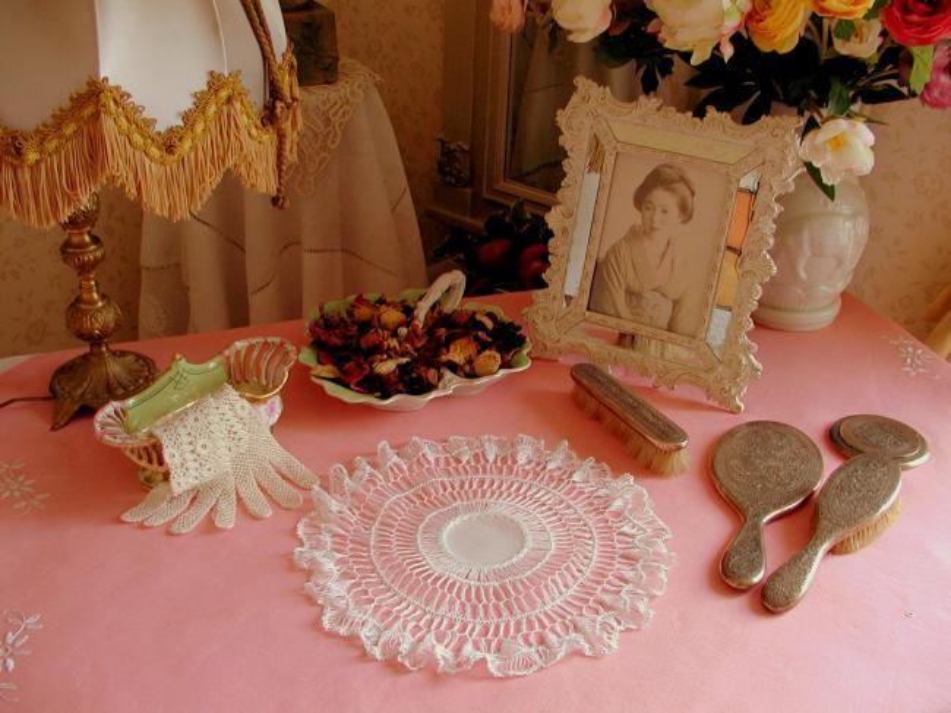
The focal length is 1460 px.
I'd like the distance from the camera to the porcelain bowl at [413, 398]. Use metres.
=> 1.389
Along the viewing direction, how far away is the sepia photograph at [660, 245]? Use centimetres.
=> 142.8
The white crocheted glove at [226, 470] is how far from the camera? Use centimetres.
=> 129.3
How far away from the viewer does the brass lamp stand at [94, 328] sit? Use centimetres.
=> 140.7
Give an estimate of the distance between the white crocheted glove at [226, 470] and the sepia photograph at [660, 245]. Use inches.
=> 18.7
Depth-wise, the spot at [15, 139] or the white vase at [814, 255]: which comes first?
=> spot at [15, 139]
